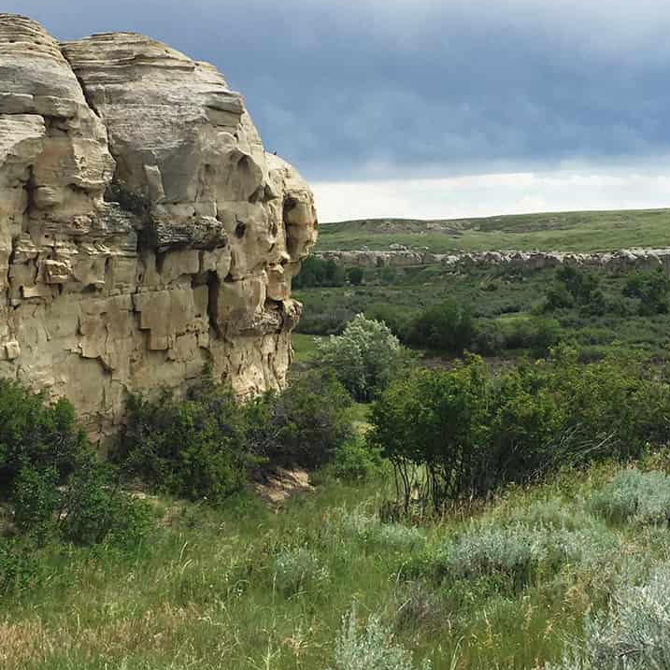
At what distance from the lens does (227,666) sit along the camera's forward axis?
5.47m

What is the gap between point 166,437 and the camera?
1485 cm

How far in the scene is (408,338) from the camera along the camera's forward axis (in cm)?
4435

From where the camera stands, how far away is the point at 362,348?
33.0m

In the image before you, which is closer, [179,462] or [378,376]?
[179,462]

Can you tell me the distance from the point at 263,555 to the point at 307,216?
1203cm

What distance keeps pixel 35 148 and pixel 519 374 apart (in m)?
8.86

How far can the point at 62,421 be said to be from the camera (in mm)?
13063

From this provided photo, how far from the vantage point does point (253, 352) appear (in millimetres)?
18171

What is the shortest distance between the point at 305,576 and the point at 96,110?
33.2 ft

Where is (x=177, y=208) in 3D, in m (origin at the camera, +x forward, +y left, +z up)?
(14.99, 2.91, 2.34)

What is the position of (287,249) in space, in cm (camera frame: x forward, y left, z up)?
(2000, 117, 213)

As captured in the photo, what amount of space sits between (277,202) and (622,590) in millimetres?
13280

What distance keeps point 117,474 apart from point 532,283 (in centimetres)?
6426

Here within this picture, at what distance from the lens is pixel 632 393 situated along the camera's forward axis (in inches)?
597

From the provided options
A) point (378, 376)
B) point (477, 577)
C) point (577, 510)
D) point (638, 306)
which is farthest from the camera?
point (638, 306)

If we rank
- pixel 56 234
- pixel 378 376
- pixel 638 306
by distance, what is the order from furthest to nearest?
1. pixel 638 306
2. pixel 378 376
3. pixel 56 234

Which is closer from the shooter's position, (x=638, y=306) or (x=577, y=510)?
(x=577, y=510)

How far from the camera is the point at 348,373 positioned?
31.9 m

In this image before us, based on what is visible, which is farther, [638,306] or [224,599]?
[638,306]

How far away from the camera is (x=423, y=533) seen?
981 centimetres

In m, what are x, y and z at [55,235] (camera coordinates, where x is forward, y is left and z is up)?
(13.31, 4.54, 1.62)

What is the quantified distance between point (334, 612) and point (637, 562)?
8.27ft
